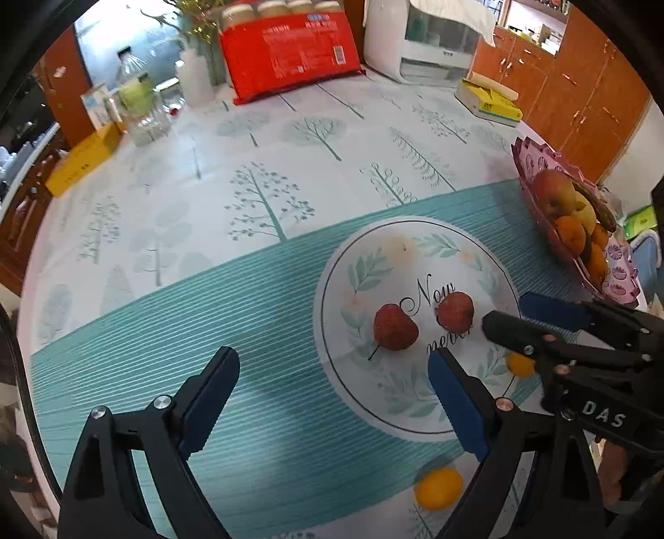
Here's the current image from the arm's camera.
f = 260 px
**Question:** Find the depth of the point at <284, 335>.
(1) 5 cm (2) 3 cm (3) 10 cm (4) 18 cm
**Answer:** (4) 18 cm

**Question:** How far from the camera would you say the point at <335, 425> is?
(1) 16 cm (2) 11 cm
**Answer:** (1) 16 cm

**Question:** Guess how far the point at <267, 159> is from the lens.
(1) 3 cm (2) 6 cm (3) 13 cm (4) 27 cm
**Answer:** (4) 27 cm

